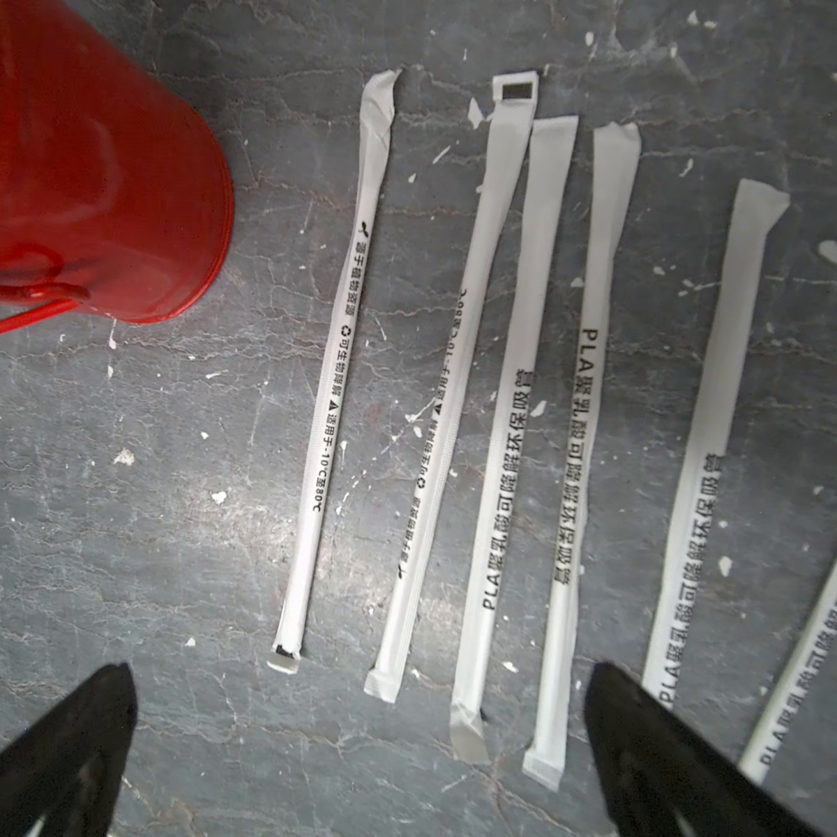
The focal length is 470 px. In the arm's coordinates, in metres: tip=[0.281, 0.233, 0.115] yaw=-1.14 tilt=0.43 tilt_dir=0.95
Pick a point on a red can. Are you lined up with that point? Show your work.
Red can: at (58, 199)
Going straight down, the gripper lands at: (423, 529)
Error right in the picture ≈ -0.089 m
Error up in the picture ≈ 0.100 m
Picture right, in the arm's axes = (cos(yaw), sin(yaw)) = (cos(-1.14), sin(-1.14)) = (0.418, -0.909)
Picture up, in the arm's axes = (-sin(yaw), cos(yaw)) = (0.909, 0.418)
Move = error right × picture right + error up × picture up = -0.089 × (0.418, -0.909) + 0.100 × (0.909, 0.418) = (0.054, 0.123) m
New position = tip + move = (0.281, 0.233) + (0.054, 0.123) = (0.335, 0.356) m
Length of the move = √(0.054² + 0.123²) = 0.134 m
Lined up (within 0.02 m)? 0.134 ≥ 0.02, so no
